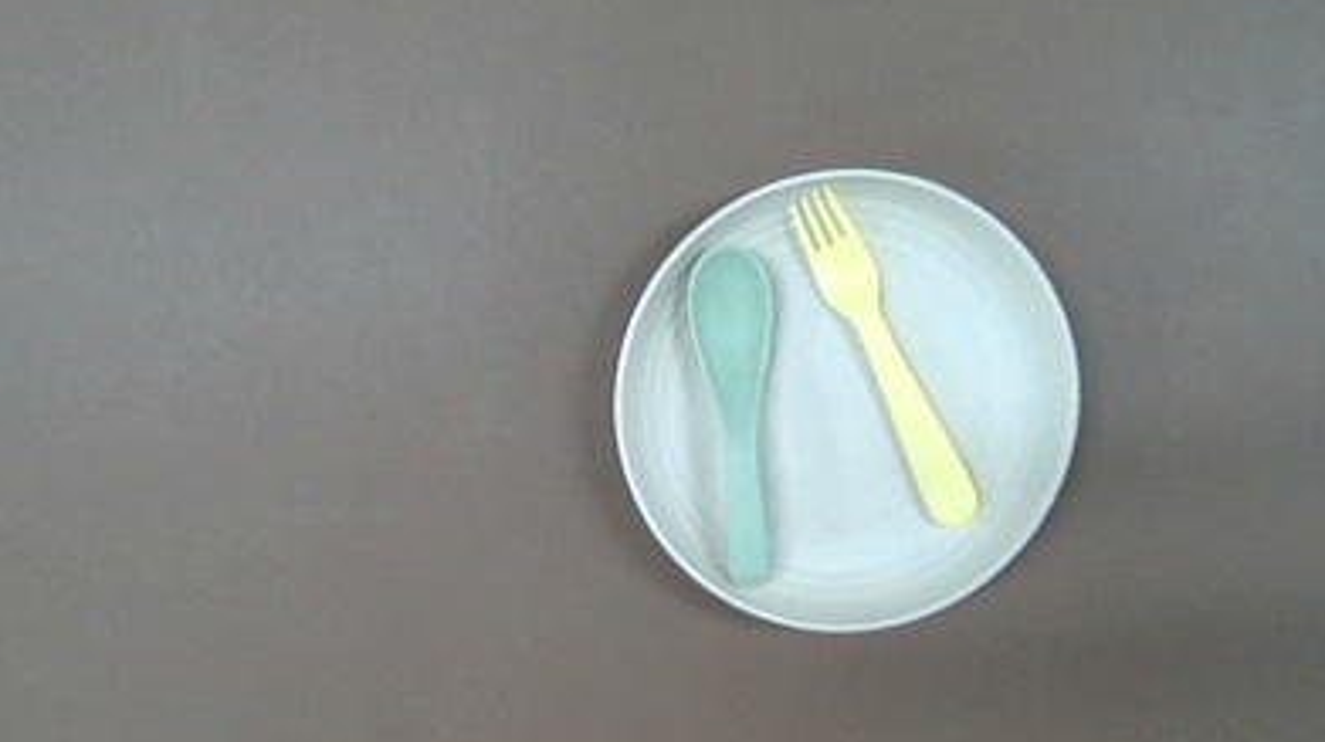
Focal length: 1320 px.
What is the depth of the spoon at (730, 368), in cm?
58.4
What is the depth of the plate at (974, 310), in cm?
58.0
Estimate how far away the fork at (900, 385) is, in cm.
58.3
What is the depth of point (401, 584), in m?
0.613
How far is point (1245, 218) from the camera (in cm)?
56.7
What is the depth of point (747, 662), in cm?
61.2
